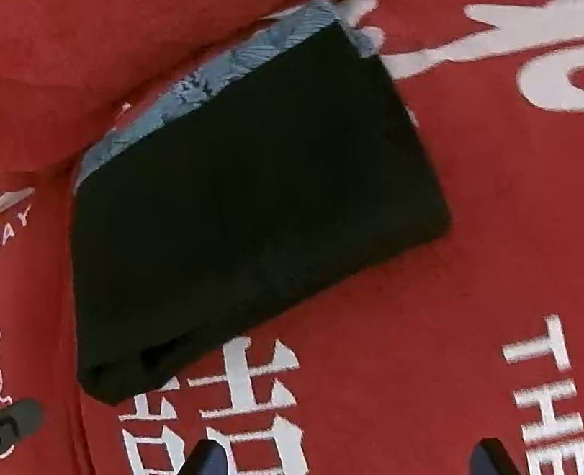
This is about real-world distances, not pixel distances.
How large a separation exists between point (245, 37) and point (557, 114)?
0.943ft

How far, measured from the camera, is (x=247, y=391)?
1.014 feet

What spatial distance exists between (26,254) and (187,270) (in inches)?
14.57

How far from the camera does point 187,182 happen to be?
29.3 cm

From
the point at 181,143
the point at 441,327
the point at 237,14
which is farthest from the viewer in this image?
the point at 237,14

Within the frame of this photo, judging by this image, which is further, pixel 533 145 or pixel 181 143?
pixel 181 143

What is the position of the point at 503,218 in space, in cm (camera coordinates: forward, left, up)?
(25.9, -13.2, 1.6)

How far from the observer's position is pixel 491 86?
285mm

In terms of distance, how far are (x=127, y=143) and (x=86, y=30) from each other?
0.125 m

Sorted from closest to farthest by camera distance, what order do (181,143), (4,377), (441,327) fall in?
(441,327)
(181,143)
(4,377)

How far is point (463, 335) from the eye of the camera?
25.5cm

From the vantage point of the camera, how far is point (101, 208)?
32.8cm

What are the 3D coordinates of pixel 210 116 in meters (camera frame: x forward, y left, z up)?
(0.304, 0.058, 0.087)

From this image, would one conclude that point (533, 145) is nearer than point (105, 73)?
Yes

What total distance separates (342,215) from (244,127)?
9.9 centimetres

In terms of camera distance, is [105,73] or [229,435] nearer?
[229,435]

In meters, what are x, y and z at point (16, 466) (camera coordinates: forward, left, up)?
(0.441, 0.373, -0.268)

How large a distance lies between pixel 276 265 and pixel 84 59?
297 mm

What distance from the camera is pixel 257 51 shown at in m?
0.292

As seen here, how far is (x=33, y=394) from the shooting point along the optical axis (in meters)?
0.446

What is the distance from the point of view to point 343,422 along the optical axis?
27.6 centimetres

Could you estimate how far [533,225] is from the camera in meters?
0.250

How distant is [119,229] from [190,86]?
0.383 feet
